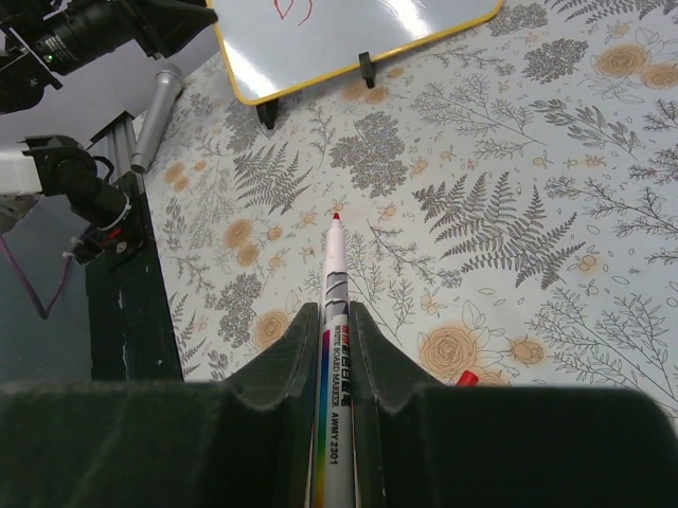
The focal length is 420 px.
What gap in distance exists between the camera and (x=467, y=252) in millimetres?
353

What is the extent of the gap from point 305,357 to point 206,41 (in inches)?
33.65

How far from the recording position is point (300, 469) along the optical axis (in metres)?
0.077

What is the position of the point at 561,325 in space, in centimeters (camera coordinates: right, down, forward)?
(15.7, 4.7, 29.2)

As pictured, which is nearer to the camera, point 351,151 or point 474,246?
point 474,246

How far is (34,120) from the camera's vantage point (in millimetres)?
769

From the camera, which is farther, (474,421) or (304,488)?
(304,488)

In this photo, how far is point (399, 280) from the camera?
36.8 centimetres

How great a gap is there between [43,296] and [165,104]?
372 millimetres

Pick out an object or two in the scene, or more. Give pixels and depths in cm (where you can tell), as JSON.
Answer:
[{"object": "whiteboard", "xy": [319, 43], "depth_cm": 51.9}, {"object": "cap", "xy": [466, 377]}, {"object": "white board marker", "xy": [336, 259], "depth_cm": 16.0}]

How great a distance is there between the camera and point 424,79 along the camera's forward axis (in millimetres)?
484

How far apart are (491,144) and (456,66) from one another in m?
0.135

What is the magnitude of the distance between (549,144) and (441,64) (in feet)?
0.608

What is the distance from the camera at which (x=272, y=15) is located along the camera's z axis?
1.741 ft

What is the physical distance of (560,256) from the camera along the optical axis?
0.316 metres

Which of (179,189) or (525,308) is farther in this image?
(179,189)

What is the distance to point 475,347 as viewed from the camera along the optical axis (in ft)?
1.022

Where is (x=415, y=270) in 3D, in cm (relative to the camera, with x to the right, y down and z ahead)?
(6.7, 1.0, 36.6)
